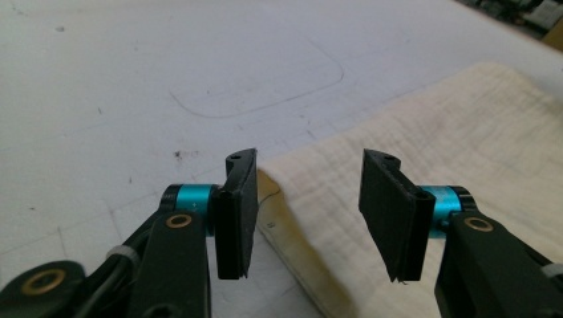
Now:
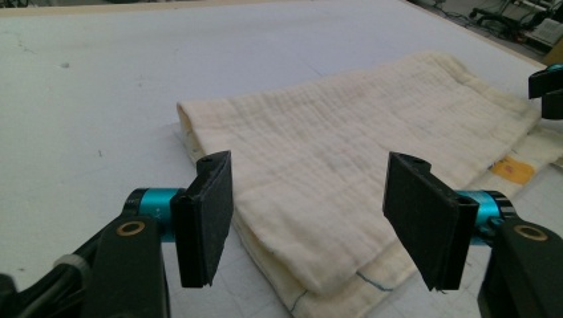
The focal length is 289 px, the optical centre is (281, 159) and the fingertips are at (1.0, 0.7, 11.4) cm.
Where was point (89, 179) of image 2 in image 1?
[90, 133]
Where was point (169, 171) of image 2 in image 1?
[167, 127]
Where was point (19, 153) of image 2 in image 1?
[21, 108]
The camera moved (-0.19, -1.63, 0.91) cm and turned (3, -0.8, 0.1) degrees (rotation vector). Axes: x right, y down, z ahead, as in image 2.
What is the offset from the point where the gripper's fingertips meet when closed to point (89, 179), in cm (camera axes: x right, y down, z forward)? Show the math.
In image 1: (90, 133)
Lens distortion: small
Without the rotation = (90, 133) rotated by (-3, 0.8, -0.1) degrees = (96, 149)
Disparity in y = 149 - 179 = -30 px
Pixels from centre = 149 - 159 = -10 px
Depth = (focal length × move down - pixels from centre × move ahead) / disparity = (289 × (-1.63) - (-10) × 0.91) / (-30) = (-471.07 - (-9.1)) / (-30) = -461.97 / (-30) = 15.4 cm
Right of the camera = (x - centre x) × depth / focal length = (89 - 281) × 15.4 / 289 = -10.2 cm
Down from the camera = (y - centre y) × depth / focal length = (179 - 159) × 15.4 / 289 = 1.1 cm
From the fingertips = (right, down, depth) - fingertips = (-10.2, 1.1, 15.4) - (1.0, 0.7, 11.4) = (-11.2, 0.4, 4.0) cm
Between the fingers? no
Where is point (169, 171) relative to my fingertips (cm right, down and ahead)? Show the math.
In image 1: (167, 127)
Lens distortion: small
Without the rotation = (167, 127) rotated by (-3, 0.8, -0.1) degrees = (172, 143)
Disparity in y = 143 - 171 = -28 px
Pixels from centre = 143 - 159 = -16 px
Depth = (focal length × move down - pixels from centre × move ahead) / disparity = (289 × (-1.63) - (-16) × 0.91) / (-28) = (-471.07 - (-14.56)) / (-28) = -456.51 / (-28) = 16.3 cm
Right of the camera = (x - centre x) × depth / focal length = (169 - 281) × 16.3 / 289 = -6.3 cm
Down from the camera = (y - centre y) × depth / focal length = (171 - 159) × 16.3 / 289 = 0.7 cm
From the fingertips = (right, down, depth) - fingertips = (-6.3, 0.7, 16.3) - (1.0, 0.7, 11.4) = (-7.3, 0.0, 4.9) cm
Between the fingers? no
